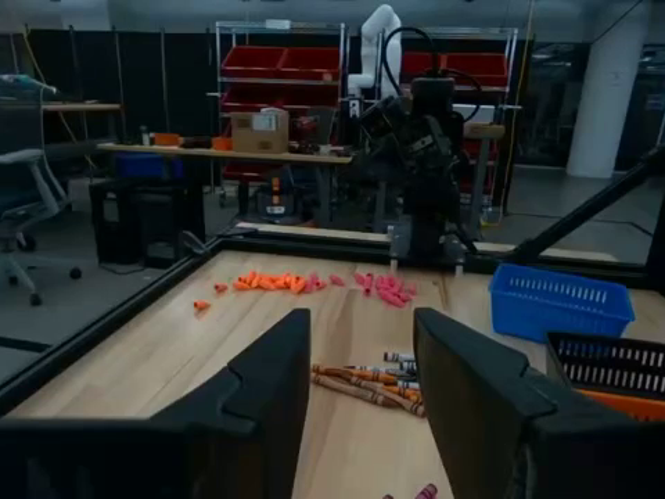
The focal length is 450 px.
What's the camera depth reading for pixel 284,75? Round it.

3.58 m.

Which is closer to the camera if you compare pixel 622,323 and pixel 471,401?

Pixel 471,401.

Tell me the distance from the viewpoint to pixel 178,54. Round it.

4.40 m.

